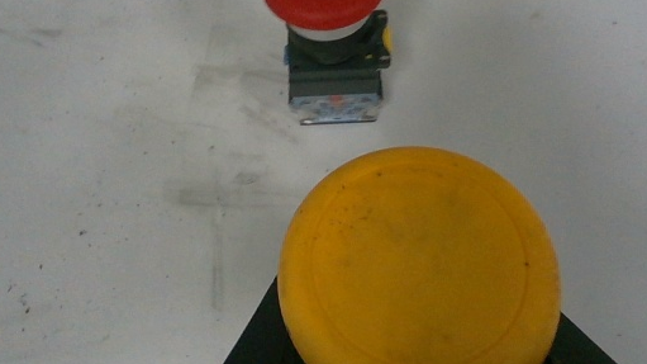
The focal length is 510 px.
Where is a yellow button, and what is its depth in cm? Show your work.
Position in the image: (419, 274)
Opposite edges: (279, 285), (559, 285)
Size in pixels = 559 - 279 = 280 px
True size ≈ 3.8 cm
Distance from the camera = focal length · true size / size in pixels = 510 · 3.8 / 280 = 6.9 cm
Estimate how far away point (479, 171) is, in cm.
7.4
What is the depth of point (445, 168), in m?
0.074
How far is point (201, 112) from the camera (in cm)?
21.8
